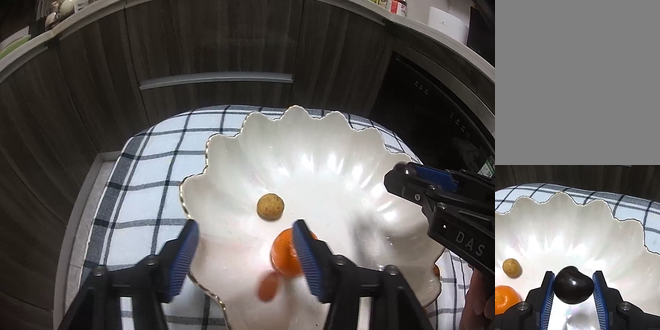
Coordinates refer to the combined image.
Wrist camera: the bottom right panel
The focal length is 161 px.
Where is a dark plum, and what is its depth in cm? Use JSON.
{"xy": [574, 285], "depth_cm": 10.5}
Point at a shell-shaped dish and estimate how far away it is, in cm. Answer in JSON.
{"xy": [561, 219], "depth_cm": 24.7}
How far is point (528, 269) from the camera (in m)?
0.230
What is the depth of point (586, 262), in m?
0.231
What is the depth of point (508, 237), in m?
0.241
